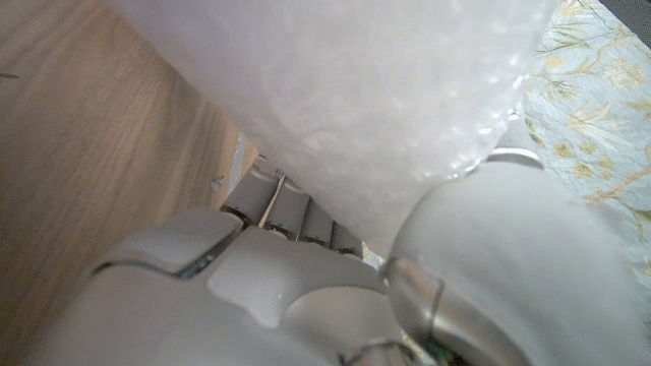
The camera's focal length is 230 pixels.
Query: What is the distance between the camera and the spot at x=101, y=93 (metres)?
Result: Approximately 0.168 metres.
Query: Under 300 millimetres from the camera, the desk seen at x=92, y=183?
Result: Yes.
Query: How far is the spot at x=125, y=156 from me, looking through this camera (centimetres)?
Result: Approximately 17.8 centimetres.
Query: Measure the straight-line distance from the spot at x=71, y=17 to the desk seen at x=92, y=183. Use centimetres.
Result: Approximately 10.9 centimetres.
